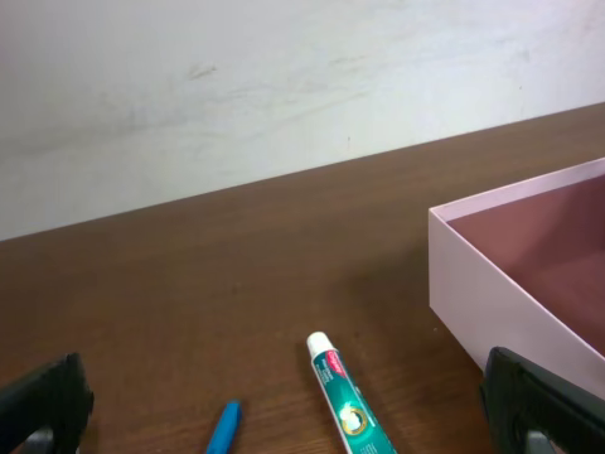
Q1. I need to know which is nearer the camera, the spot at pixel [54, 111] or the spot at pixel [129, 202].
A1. The spot at pixel [54, 111].

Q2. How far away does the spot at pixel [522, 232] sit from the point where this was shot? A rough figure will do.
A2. 318 mm.

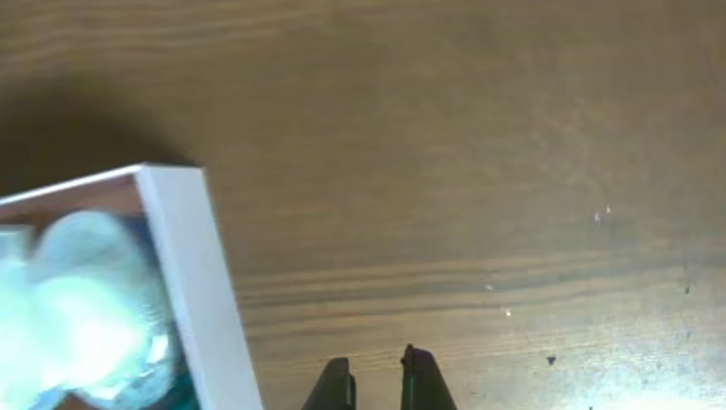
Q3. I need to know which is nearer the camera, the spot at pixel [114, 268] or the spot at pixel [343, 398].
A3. The spot at pixel [343, 398].

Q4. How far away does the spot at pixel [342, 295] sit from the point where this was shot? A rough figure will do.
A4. 324 mm.

